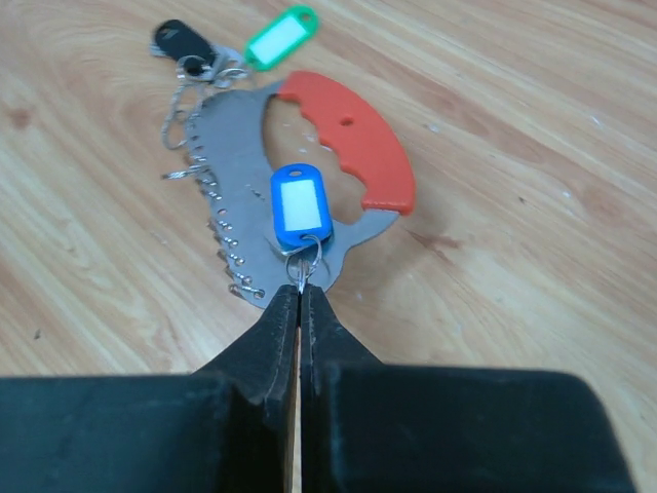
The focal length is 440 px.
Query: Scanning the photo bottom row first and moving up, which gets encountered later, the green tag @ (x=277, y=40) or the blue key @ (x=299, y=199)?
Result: the green tag
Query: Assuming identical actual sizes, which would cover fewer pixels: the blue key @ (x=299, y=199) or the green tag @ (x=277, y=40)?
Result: the green tag
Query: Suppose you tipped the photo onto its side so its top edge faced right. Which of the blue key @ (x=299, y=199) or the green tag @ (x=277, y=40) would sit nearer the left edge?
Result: the blue key
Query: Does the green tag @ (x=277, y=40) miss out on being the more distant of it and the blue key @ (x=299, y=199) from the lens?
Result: no
